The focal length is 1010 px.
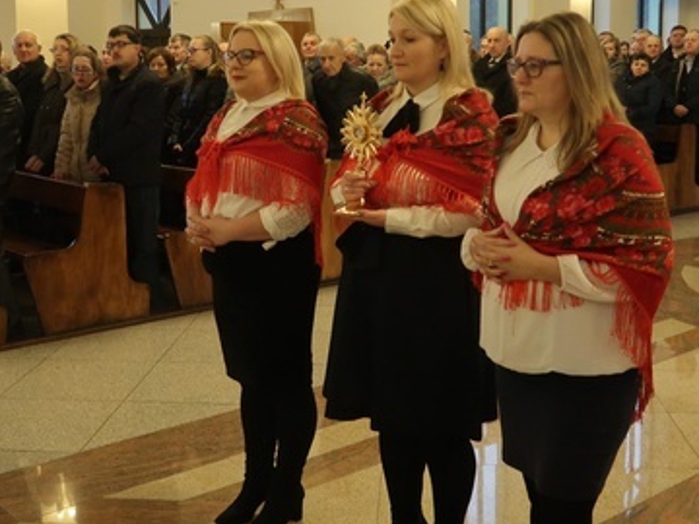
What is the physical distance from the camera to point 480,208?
2.33 meters

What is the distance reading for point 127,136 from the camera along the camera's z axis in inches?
205

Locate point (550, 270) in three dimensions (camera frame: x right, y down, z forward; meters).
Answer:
(0.38, 0.01, 1.93)

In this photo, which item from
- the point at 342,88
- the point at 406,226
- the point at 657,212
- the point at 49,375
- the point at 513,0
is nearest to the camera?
the point at 657,212

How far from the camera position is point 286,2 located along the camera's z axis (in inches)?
540

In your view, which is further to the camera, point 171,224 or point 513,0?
point 513,0

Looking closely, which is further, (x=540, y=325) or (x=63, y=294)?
(x=63, y=294)

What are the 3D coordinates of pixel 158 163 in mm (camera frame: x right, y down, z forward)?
(-1020, -523, 5307)

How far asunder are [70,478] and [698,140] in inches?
273

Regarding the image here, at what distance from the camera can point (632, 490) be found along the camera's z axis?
327 cm

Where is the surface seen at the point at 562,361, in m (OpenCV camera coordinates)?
(0.41, 0.19, 1.99)

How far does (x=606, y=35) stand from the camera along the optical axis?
8.95 m

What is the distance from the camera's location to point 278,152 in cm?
266

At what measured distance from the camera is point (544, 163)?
2.03 meters

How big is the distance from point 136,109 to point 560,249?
3686 millimetres

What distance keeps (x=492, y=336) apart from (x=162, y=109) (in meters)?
3.52

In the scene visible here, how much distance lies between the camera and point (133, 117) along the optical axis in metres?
5.21

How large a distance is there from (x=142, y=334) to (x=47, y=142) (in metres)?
1.67

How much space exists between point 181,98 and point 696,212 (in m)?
4.52

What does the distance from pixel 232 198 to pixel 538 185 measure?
98 centimetres

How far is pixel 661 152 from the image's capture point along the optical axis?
28.8 ft

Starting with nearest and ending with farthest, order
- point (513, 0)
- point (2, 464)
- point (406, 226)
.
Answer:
1. point (406, 226)
2. point (2, 464)
3. point (513, 0)

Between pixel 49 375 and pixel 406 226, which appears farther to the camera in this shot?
pixel 49 375
